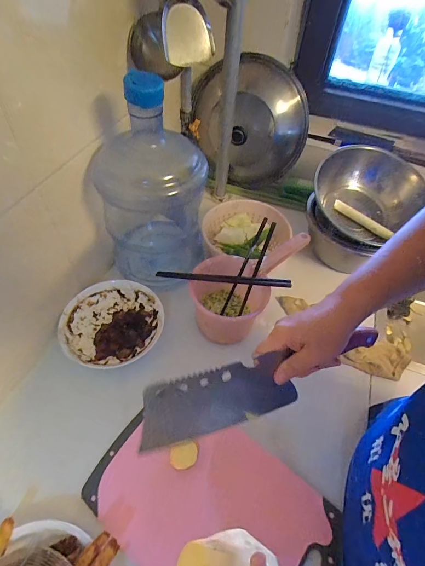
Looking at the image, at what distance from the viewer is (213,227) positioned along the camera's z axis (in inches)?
30.88

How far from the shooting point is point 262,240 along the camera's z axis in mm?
774

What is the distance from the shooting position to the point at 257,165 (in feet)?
2.917

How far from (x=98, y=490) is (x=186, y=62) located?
2.310 ft

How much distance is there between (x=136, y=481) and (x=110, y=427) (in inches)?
3.71

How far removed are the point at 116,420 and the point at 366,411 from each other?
1.461 ft

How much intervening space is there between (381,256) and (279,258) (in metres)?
0.268

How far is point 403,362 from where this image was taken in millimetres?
618

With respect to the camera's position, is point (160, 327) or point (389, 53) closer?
point (160, 327)

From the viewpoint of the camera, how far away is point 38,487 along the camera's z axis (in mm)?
473

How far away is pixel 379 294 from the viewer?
341 millimetres

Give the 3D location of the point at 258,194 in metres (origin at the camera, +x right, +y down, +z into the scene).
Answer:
(0.135, -0.259, 0.926)

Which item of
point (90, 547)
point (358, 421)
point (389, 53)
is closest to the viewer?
point (90, 547)

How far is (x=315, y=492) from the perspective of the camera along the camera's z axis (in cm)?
48.5

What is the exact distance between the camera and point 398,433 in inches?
11.68

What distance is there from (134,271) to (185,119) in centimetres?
33.2

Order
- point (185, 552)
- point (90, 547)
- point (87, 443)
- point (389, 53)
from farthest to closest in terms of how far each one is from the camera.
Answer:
1. point (389, 53)
2. point (87, 443)
3. point (90, 547)
4. point (185, 552)

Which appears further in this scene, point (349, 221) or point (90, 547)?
point (349, 221)

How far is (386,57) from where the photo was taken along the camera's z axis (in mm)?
1008

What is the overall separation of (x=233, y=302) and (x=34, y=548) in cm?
47.2

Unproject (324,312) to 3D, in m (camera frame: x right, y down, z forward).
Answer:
(0.119, 0.031, 0.337)

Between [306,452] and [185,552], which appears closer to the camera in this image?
[185,552]

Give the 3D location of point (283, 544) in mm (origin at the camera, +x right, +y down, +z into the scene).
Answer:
(101, 371, 450)
